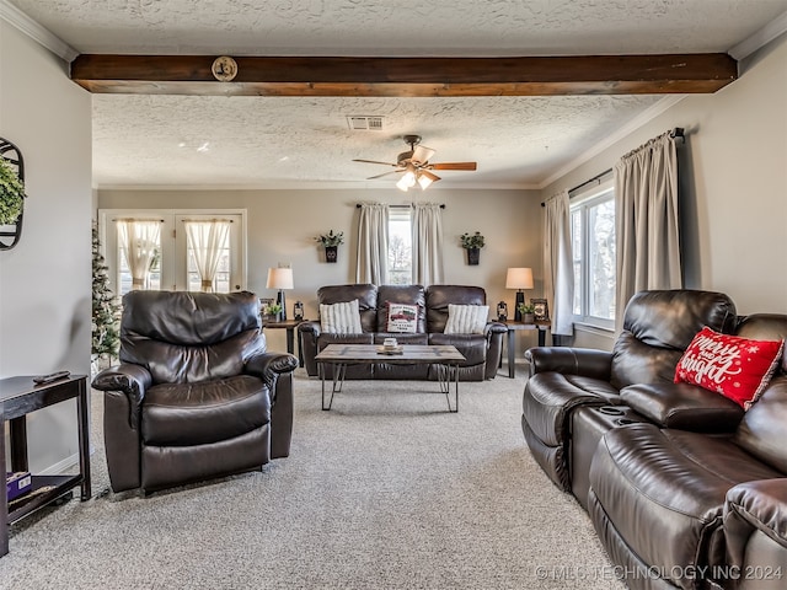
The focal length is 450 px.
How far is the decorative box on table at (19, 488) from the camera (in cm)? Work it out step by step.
Edge pixels: (10, 472), (10, 501)
Actual size parallel to the image plane: about 13.5 cm
Apparent size = 501 - 472 = 29 px
Distance from the camera = focal length * actual size / apparent size = 450 * 13.5 / 29 = 209.5 cm
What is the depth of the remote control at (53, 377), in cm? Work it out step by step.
Edge pixels: (33, 382), (70, 373)
Actual size parallel to the image plane: about 18.4 cm
Apparent size = sqrt((70 - 33)^2 + (382 - 373)^2) = 38 px
Distance from the camera = focal length * actual size / apparent size = 450 * 18.4 / 38 = 217.9 cm
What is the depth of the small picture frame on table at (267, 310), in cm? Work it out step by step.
Edge pixels: (260, 298), (262, 323)
Actual size parallel to the image plane: about 33.2 cm
Apparent size = sqrt((262 - 260)^2 + (323 - 298)^2) = 25 px
Distance from the camera = focal length * actual size / apparent size = 450 * 33.2 / 25 = 597.6 cm
